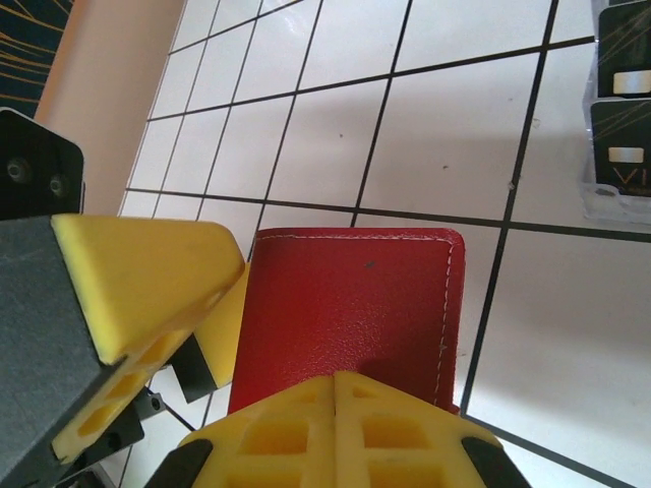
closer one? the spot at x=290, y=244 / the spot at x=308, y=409 the spot at x=308, y=409
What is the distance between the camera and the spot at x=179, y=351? around 7.2 in
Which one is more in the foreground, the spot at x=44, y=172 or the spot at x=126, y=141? the spot at x=44, y=172
